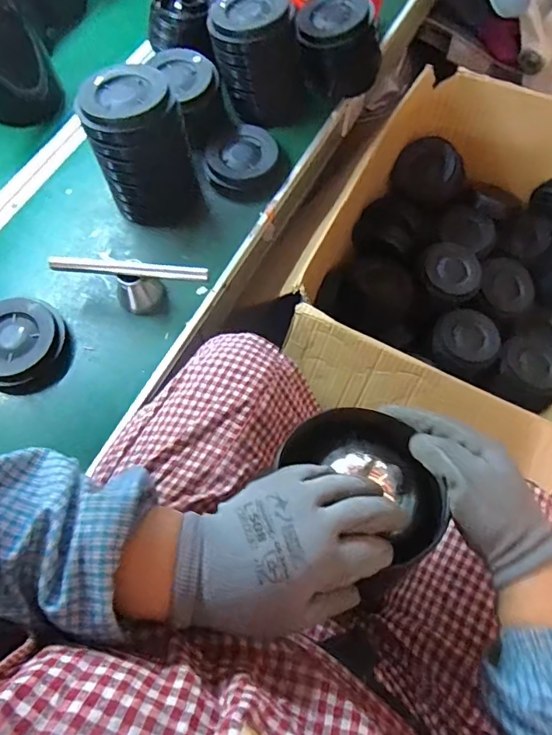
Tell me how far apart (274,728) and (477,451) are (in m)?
0.220

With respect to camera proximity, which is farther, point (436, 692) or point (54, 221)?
point (54, 221)

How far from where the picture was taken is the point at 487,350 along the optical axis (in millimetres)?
881

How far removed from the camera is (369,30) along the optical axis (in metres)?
0.740

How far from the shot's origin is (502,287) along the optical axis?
3.095 feet

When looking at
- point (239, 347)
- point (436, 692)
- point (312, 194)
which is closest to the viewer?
point (436, 692)

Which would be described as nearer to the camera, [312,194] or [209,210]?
[209,210]

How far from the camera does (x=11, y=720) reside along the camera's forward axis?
0.657ft

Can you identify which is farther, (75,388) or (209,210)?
(209,210)

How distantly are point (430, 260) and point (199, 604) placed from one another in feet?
2.599

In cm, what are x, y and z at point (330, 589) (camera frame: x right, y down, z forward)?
(3.2, 12.9, 28.1)

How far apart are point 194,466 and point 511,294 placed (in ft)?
2.462

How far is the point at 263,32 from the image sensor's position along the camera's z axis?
0.719 metres

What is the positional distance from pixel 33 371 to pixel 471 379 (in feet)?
2.358

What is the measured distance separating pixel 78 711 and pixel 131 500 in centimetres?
9.7

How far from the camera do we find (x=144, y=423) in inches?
20.46

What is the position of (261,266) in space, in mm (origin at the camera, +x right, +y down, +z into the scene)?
(-25, -176, 845)

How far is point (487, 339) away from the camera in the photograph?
885 millimetres

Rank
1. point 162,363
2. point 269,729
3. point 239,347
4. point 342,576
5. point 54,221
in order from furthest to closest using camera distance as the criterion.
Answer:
point 54,221
point 162,363
point 239,347
point 342,576
point 269,729

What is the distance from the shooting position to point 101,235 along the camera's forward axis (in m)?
0.702

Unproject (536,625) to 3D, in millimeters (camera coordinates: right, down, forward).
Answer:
(164, 163, 304)

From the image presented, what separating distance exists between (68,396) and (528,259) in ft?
3.103

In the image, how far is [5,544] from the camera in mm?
264
